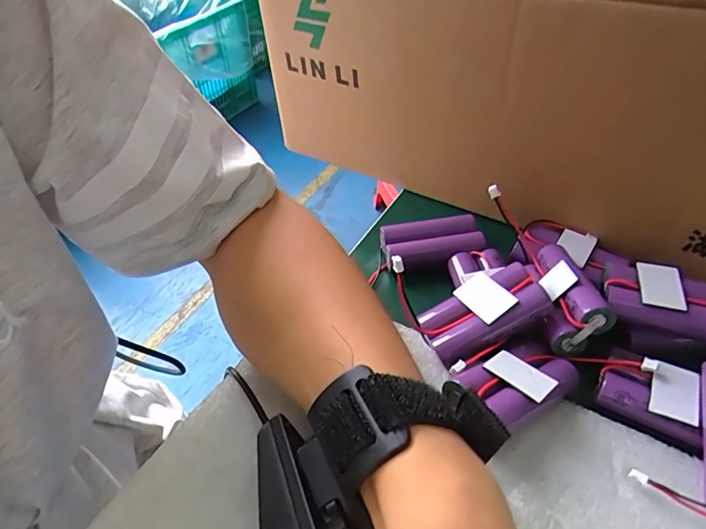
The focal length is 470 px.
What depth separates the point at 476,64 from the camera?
0.306m

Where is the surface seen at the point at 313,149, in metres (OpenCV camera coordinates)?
(-0.034, -0.101, 0.414)

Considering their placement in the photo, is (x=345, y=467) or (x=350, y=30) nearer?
(x=345, y=467)

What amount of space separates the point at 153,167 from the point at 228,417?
0.128m

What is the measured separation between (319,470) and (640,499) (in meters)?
0.144

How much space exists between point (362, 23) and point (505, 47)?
0.319 feet

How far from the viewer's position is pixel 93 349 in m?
0.269

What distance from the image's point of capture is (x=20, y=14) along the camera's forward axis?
17.6 centimetres

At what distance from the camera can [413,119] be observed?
347 millimetres

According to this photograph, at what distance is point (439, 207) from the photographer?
1.245 ft

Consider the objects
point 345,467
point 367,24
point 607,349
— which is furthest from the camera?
point 367,24

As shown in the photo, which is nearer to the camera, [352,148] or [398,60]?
[398,60]

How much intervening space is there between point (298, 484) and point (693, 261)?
0.868 feet

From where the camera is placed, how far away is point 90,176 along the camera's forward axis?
0.199 meters

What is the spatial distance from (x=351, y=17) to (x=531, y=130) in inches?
8.37

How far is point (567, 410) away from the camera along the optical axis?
0.239 metres

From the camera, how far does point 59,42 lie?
0.584 ft

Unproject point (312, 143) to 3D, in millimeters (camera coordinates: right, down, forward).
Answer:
(-35, -105, 409)

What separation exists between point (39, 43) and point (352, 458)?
7.64 inches

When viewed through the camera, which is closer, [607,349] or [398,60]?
[607,349]

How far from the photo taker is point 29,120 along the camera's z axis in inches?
7.50

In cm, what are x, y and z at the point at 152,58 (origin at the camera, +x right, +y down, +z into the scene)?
(-9.7, -10.0, 23.0)

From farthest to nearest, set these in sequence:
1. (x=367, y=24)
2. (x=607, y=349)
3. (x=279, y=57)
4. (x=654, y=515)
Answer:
1. (x=279, y=57)
2. (x=367, y=24)
3. (x=607, y=349)
4. (x=654, y=515)
